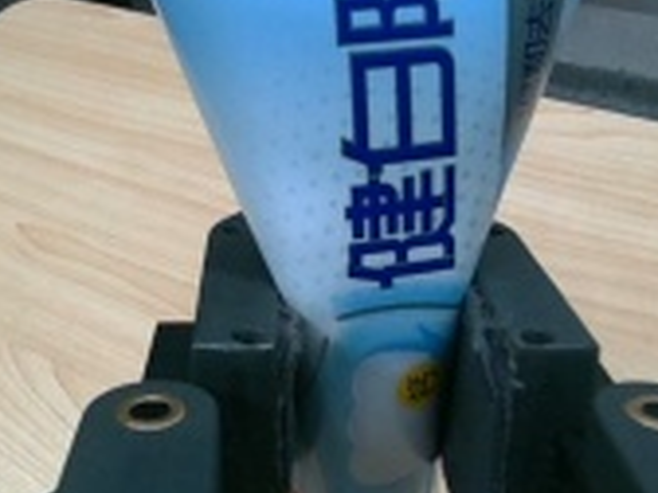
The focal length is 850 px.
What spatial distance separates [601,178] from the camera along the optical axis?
37.8 centimetres

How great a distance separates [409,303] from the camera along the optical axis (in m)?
0.082

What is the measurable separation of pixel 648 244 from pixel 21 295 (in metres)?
0.258

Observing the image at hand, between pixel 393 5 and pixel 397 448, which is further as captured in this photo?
pixel 397 448

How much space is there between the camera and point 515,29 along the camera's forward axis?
71 millimetres

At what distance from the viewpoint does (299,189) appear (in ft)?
0.248

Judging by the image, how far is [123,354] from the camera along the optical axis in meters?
0.325

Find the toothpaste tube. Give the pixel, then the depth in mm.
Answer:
(374,48), 69 mm

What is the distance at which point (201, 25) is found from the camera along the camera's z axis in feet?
0.229

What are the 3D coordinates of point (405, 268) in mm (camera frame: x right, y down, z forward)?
(7, 2, 80)

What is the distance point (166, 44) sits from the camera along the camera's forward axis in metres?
0.488

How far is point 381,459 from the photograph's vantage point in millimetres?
89

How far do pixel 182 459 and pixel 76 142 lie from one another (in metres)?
0.387

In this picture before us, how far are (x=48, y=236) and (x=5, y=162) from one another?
0.223 feet

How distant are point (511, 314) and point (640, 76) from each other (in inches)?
57.70

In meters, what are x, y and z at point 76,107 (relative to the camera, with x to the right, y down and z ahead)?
(-0.136, -0.075, 0.450)

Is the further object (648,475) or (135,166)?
(135,166)

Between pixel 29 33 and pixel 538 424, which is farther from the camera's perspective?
pixel 29 33
